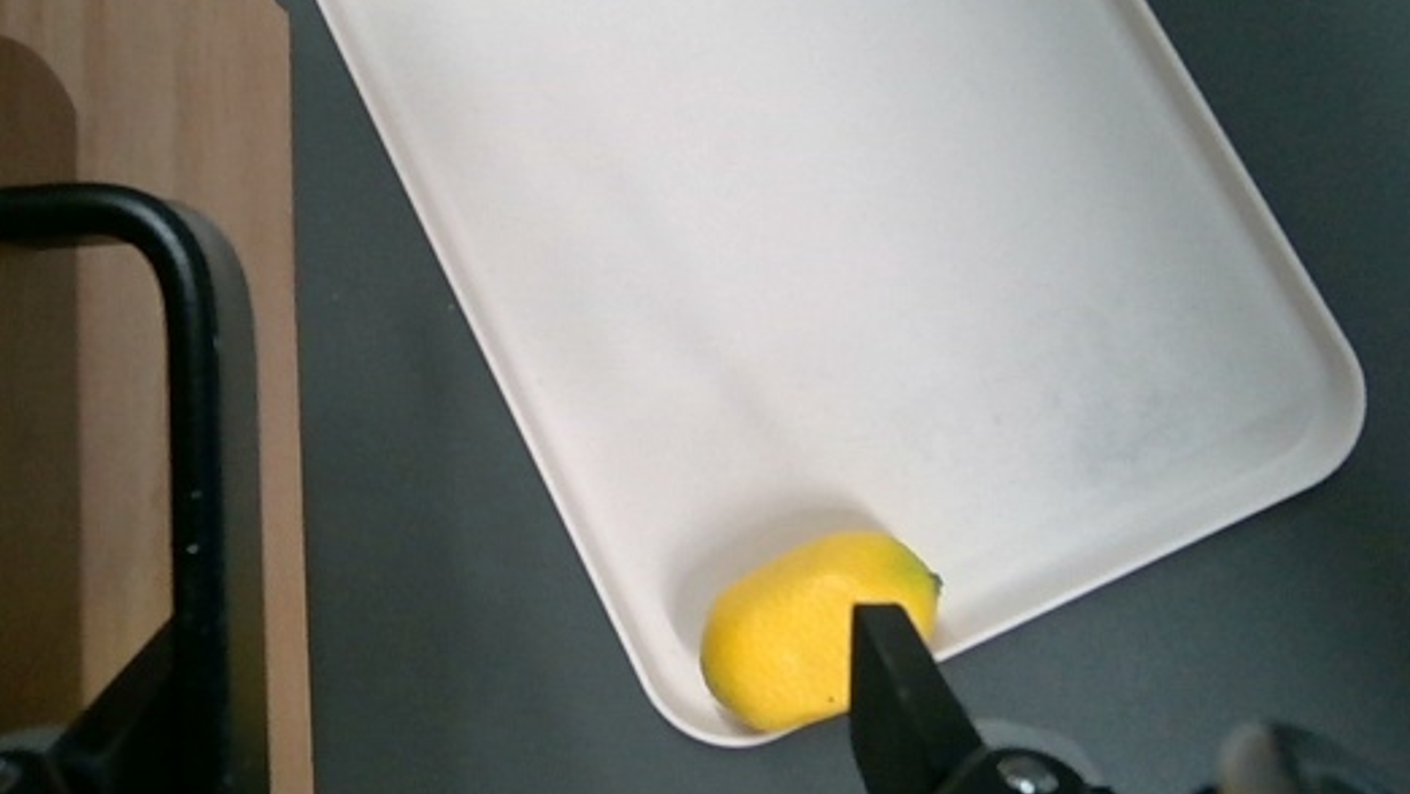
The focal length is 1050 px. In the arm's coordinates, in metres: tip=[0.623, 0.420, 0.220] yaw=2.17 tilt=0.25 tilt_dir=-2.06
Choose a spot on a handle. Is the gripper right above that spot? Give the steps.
Handle: at (203, 482)
Where the gripper would land: (655, 467)
Error right in the image ≈ -0.034 m
Error up in the image ≈ 0.025 m
Image right, in the arm's axes = (cos(yaw), sin(yaw)) = (cos(2.17), sin(2.17)) = (-0.564, 0.826)
Image up, in the arm's axes = (-sin(yaw), cos(yaw)) = (-0.826, -0.564)
Move = error right · image right + error up · image up = -0.034 · (-0.564, 0.826) + 0.025 · (-0.826, -0.564) = (-0.001, -0.042) m
New position = tip + move = (0.623, 0.420) + (-0.001, -0.042) = (0.622, 0.378) m
Distance to move = √((-0.001)² + (-0.042)²) = 0.042 m
Lined up (within 0.02 m)? 0.042 ≥ 0.02, so no
